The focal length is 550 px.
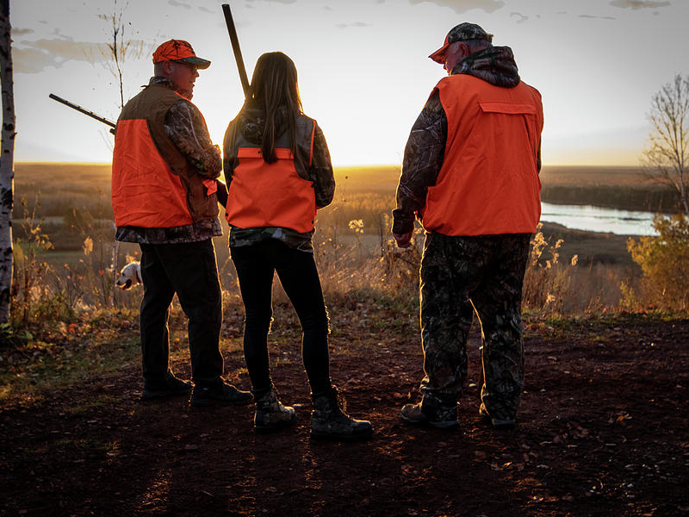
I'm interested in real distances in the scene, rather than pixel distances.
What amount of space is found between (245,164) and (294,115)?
392mm

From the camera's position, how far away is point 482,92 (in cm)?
303

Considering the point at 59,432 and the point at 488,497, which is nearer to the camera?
the point at 488,497

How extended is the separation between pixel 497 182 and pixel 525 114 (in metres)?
0.44

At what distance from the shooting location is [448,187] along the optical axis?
312cm

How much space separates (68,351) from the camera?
6109 millimetres

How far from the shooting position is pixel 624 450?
309 centimetres

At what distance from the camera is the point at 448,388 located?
11.0ft

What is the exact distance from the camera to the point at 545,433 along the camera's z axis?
334 centimetres

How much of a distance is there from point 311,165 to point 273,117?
34 cm

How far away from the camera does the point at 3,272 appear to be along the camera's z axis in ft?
20.4

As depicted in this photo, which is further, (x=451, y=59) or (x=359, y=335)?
(x=359, y=335)

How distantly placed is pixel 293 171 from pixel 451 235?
3.23 ft

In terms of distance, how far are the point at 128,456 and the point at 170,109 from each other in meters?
2.16

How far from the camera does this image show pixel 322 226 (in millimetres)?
9588

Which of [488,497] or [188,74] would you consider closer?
[488,497]

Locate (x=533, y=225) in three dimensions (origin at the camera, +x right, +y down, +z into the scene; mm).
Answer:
(1113, -195, 3215)

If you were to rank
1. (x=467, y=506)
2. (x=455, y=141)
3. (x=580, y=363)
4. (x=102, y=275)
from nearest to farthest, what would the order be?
(x=467, y=506), (x=455, y=141), (x=580, y=363), (x=102, y=275)

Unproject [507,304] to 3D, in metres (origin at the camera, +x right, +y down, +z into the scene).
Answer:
(1.00, 0.28, 3.36)

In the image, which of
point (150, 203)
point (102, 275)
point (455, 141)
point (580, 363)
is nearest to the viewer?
point (455, 141)

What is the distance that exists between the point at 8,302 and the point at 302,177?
15.8 ft

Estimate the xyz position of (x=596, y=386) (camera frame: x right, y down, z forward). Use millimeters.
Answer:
(1965, 997, 4256)

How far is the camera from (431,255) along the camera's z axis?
10.9 feet
